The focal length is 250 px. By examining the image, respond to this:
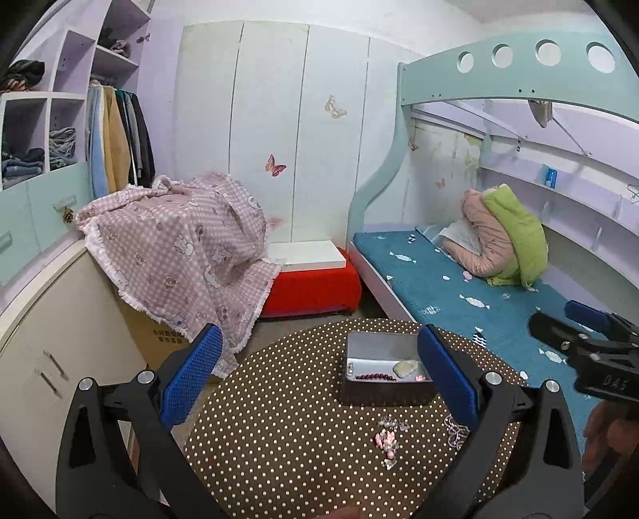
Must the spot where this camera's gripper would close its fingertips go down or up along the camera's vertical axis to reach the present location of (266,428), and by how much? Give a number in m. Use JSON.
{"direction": "down", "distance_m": 0.196}

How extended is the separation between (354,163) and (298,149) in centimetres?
37.2

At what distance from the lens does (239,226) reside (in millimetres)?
1131

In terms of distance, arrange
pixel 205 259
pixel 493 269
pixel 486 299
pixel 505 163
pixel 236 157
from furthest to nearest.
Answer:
pixel 505 163
pixel 236 157
pixel 493 269
pixel 486 299
pixel 205 259

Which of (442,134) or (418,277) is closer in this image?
(418,277)

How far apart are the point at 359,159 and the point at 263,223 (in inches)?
29.11

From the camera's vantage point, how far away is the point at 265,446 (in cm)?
23.9

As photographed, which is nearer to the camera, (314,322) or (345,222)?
(314,322)

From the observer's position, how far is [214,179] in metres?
1.163

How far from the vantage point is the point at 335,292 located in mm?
1422

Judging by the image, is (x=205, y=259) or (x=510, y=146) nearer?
(x=205, y=259)

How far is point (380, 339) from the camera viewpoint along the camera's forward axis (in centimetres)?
36.1

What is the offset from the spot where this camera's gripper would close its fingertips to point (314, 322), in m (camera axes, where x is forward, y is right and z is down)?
(1.332, -0.033, 0.365)

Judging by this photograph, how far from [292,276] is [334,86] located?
1164 mm

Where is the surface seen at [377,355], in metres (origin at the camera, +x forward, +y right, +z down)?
(0.378, 0.096, 0.164)

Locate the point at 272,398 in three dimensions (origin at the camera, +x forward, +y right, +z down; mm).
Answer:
(311, -69, 207)

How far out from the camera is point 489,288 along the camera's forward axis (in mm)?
1125

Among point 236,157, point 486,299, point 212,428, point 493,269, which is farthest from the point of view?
point 236,157

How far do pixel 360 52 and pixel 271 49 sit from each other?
1.803 feet

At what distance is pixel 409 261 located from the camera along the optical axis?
135.4 cm

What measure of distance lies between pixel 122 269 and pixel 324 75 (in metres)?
1.439

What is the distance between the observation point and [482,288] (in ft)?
3.678

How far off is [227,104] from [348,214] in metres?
1.047

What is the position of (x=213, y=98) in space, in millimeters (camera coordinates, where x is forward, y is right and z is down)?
(1092, -606, -906)

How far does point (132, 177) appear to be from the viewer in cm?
87.8

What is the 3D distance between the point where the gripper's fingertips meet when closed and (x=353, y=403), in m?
0.250

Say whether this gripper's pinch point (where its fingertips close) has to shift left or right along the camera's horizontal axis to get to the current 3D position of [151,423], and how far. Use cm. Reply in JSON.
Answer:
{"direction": "left", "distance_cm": 4.7}
